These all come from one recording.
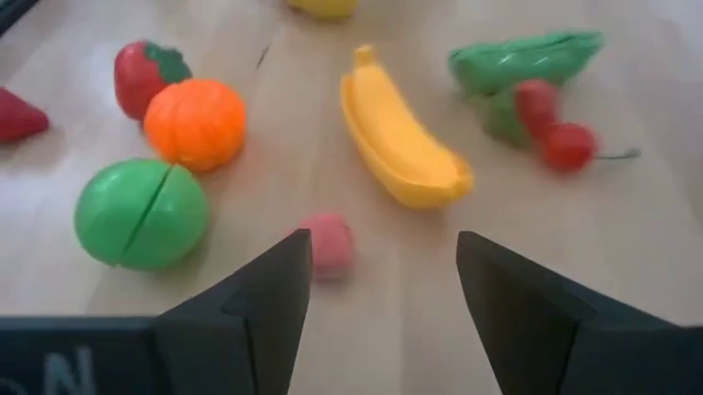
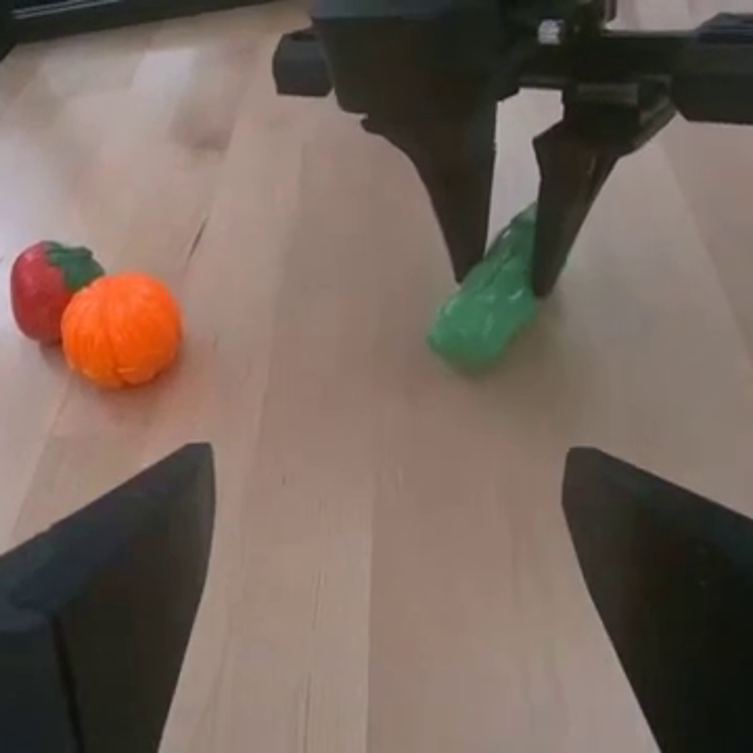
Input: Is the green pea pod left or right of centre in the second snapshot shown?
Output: Right
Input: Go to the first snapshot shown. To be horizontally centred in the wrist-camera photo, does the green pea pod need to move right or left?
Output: Left
